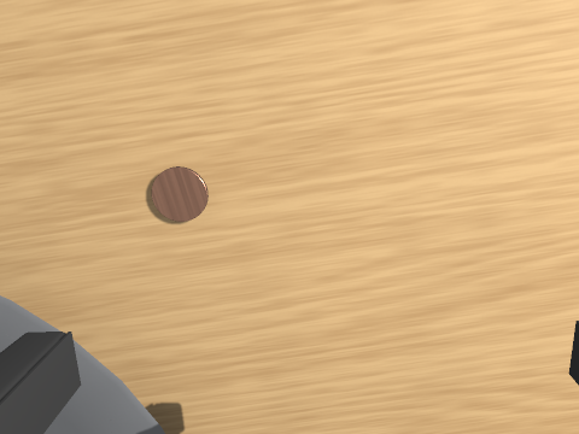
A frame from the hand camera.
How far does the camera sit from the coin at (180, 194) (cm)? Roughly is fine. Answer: 18
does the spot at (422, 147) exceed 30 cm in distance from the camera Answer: No.
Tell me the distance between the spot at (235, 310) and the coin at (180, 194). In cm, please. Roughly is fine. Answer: 5
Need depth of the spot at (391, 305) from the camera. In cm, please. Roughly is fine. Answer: 19
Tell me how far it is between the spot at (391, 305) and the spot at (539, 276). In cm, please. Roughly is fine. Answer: 6
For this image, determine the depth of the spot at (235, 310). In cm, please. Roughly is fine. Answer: 19
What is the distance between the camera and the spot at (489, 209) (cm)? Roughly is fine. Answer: 17
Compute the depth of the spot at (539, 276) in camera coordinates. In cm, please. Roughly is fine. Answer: 18
